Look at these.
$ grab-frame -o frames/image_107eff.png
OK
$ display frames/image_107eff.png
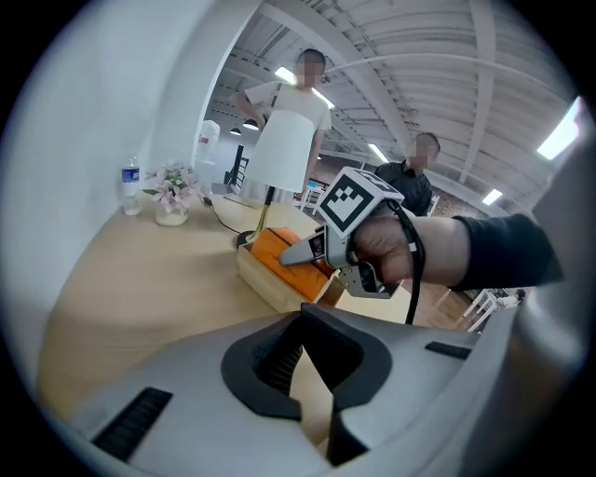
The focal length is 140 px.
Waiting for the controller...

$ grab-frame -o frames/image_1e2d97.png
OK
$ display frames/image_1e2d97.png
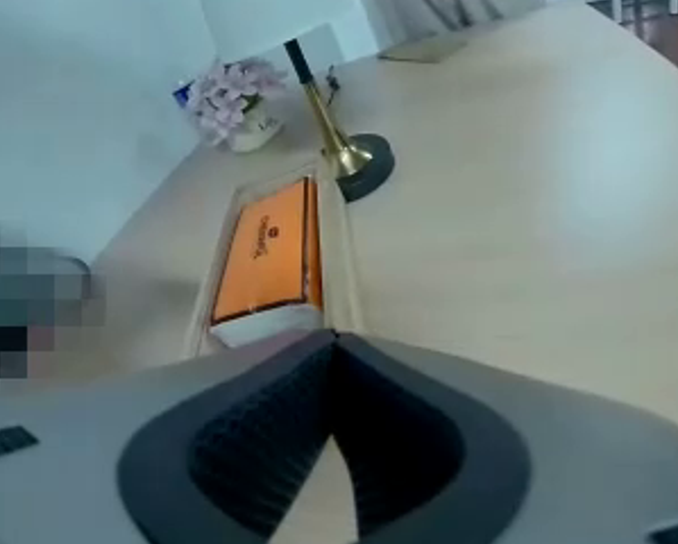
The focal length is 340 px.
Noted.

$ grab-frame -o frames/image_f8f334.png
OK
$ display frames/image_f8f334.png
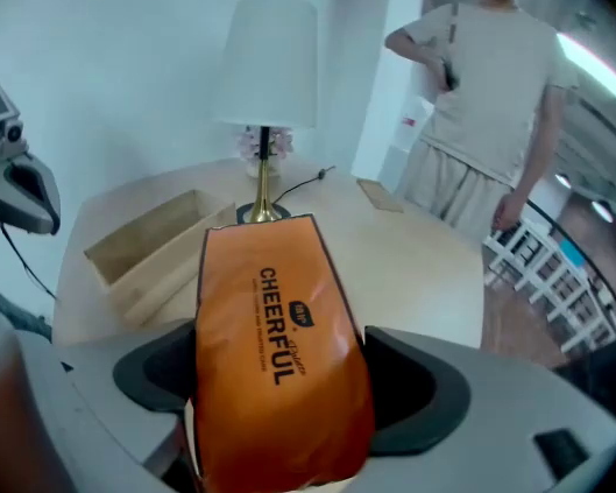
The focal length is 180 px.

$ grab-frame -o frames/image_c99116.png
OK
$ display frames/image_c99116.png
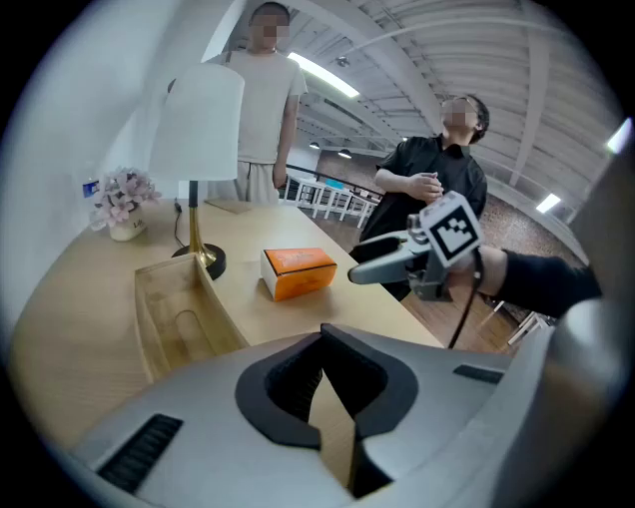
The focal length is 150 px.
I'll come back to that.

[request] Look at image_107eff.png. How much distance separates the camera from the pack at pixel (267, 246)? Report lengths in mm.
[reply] 246 millimetres
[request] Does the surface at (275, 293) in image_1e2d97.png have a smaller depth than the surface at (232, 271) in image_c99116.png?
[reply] Yes
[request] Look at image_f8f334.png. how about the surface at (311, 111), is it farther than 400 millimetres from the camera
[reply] No
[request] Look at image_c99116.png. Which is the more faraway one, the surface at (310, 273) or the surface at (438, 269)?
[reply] The surface at (310, 273)
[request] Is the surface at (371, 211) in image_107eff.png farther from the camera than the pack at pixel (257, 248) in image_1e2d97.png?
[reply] No
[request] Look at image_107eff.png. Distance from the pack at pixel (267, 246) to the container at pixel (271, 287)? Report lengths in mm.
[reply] 74 millimetres
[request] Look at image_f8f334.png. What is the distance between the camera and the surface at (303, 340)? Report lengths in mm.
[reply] 80 millimetres
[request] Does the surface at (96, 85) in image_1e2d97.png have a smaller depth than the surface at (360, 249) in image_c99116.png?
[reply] No
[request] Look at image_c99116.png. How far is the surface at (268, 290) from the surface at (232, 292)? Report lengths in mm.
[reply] 74 millimetres
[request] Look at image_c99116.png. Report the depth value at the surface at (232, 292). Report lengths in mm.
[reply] 275 millimetres
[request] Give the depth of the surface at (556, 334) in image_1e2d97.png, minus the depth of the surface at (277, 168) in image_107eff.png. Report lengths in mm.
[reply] -57 millimetres
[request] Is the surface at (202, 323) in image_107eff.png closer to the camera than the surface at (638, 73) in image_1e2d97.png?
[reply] Yes
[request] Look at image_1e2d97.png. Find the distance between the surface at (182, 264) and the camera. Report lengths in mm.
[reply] 466 millimetres
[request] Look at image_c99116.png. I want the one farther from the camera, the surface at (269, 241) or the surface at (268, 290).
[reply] The surface at (269, 241)
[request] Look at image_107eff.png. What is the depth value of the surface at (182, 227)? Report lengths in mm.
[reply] 364 millimetres
